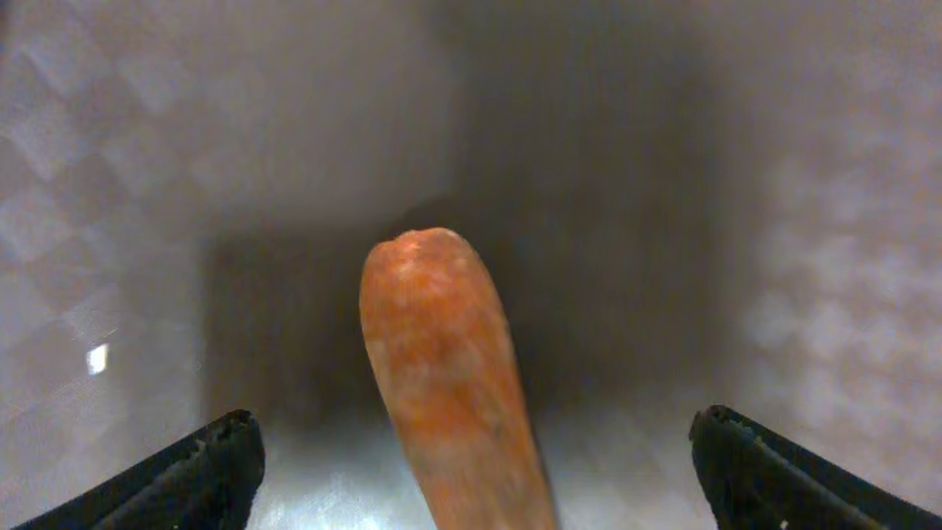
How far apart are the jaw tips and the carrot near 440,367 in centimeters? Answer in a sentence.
The gap is 1.5 centimeters.

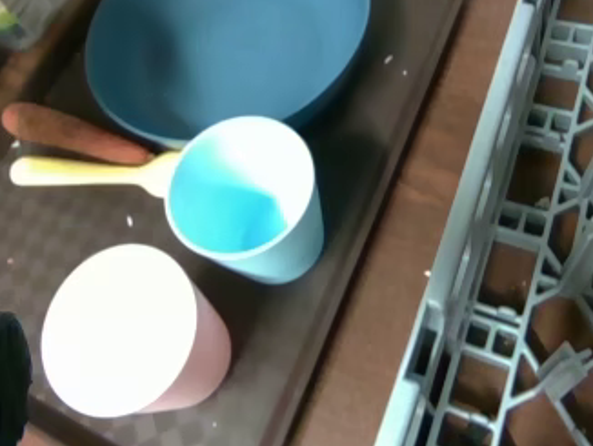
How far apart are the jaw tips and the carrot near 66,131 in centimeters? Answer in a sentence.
The gap is 36.4 centimeters.

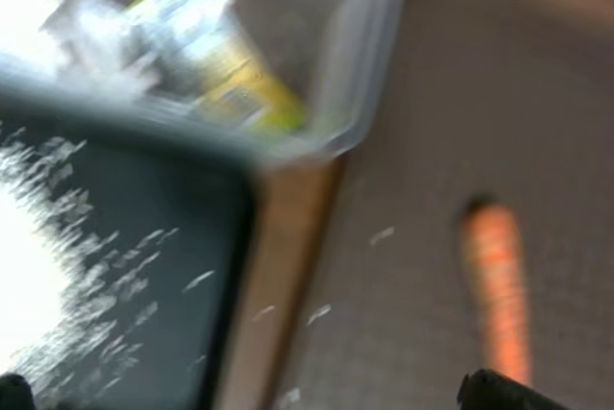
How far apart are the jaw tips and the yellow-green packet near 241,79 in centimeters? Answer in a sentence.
The gap is 23.3 centimeters.

